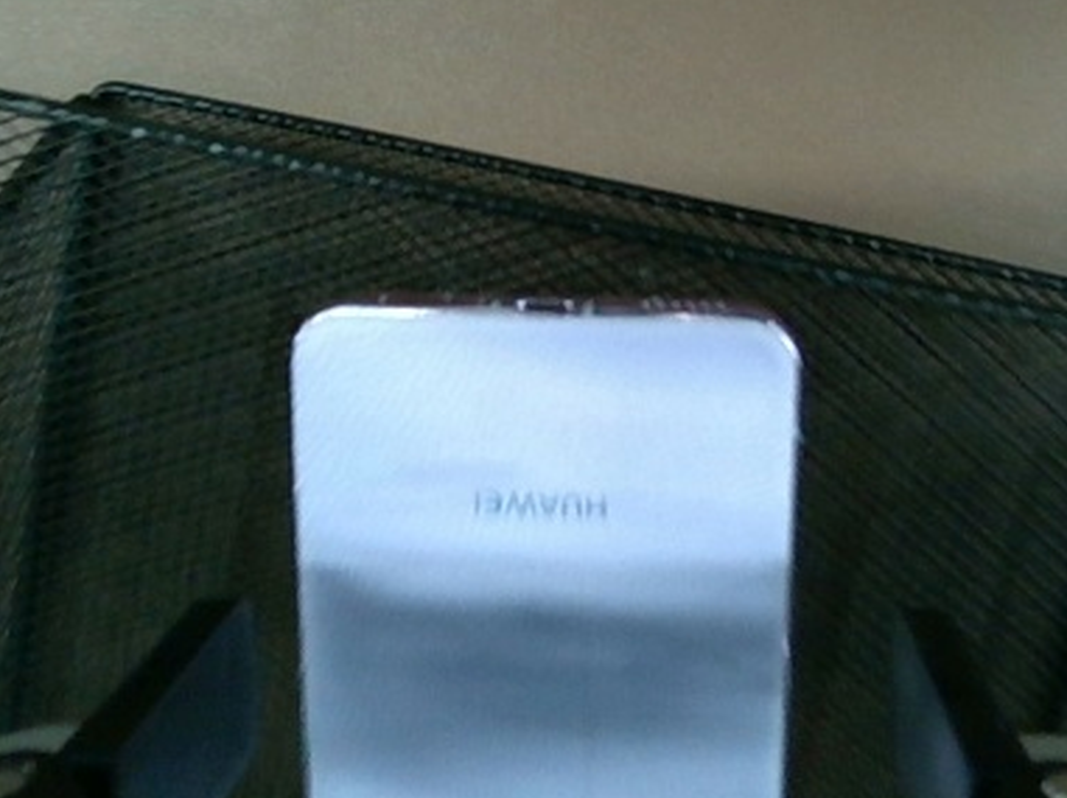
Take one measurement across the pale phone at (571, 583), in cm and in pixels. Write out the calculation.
Actual size: about 7.3 cm
Endpoints: (297, 576), (790, 589)
Size in the image = sqrt((790 - 297)^2 + (589 - 576)^2) = 493 px
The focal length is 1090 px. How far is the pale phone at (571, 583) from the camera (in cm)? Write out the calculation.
Distance = focal length * actual size / size in the image = 1090 * 7.3 / 493 = 16.1 cm
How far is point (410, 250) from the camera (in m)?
0.234
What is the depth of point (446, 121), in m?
0.234
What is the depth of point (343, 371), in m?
0.158
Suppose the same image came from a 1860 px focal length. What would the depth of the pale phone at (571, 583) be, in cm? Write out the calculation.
Distance = focal length * actual size / size in the image = 1860 * 7.3 / 493 = 27.5 cm
